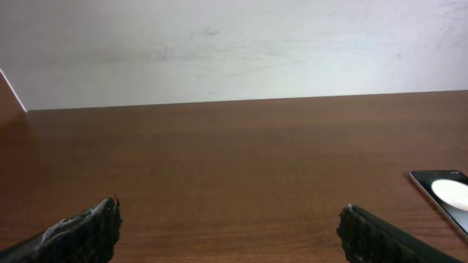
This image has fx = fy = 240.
(1) Give the along-axis distance from the fingertip plane to the phone. I need it in centimeters. Answer in JSON.
Solution: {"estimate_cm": 20.7}
(2) The phone sits on which side of the fingers, left or right? Answer in JSON.
Solution: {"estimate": "right"}
